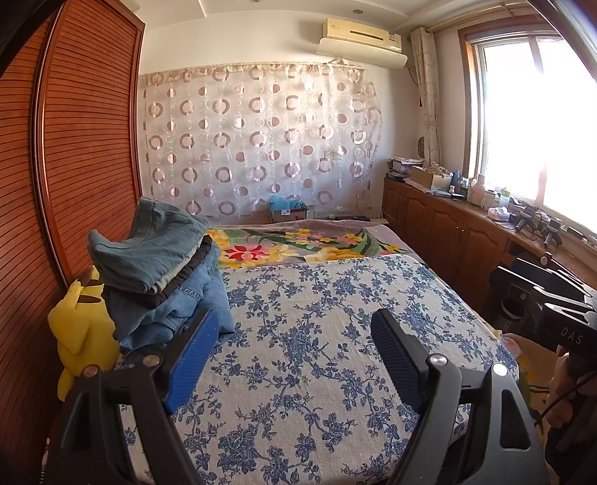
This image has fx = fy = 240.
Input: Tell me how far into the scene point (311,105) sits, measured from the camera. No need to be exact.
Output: 1.9 m
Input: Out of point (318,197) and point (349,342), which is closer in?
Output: Point (349,342)
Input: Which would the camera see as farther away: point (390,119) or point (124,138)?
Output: Point (390,119)
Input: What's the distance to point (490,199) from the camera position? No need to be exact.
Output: 1.3 m
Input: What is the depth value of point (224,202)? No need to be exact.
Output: 2.1 m
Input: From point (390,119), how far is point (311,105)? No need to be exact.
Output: 0.8 m
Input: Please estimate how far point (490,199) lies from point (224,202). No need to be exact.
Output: 2.2 m
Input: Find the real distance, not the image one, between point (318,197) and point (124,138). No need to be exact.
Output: 1.7 m
